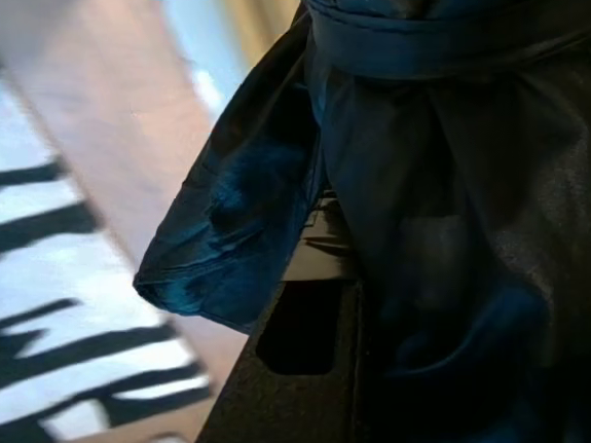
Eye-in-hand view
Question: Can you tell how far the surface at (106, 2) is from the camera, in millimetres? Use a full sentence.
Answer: The depth of the surface at (106, 2) is 636 millimetres.

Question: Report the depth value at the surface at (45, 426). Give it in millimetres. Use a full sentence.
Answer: In camera coordinates, the surface at (45, 426) has a depth of 966 millimetres.

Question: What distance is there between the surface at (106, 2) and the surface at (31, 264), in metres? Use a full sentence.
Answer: The vector from the surface at (106, 2) to the surface at (31, 264) has a length of 0.324 metres.

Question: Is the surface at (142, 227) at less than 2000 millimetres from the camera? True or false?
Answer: True

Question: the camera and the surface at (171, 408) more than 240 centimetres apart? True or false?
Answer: False

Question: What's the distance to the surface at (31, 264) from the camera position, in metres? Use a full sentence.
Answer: The distance from the camera to the surface at (31, 264) is 0.806 metres.

